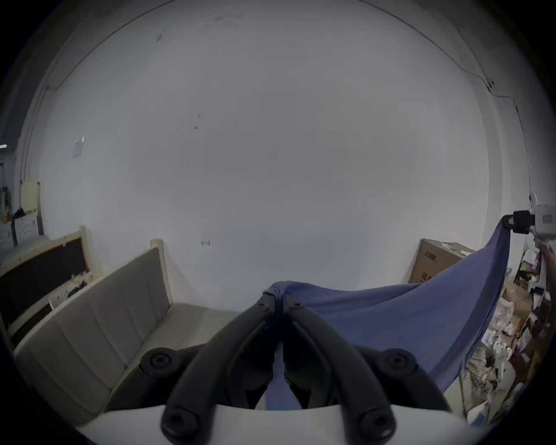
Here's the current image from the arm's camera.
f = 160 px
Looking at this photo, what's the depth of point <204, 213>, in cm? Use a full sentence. Relative to the camera, point <204, 213> sits at a depth of 70.2cm.
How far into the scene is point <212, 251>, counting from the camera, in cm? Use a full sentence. Along the camera's viewing axis, point <212, 251> is 73.9cm out.
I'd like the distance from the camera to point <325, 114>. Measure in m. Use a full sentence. The distance from the camera to point <325, 114> is 0.619m.
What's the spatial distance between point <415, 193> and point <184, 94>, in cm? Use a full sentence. Going straight from point <415, 193> to point <184, 94> covers 133.3cm.
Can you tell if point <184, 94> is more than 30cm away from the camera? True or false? True.
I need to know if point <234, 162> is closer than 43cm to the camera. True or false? False.
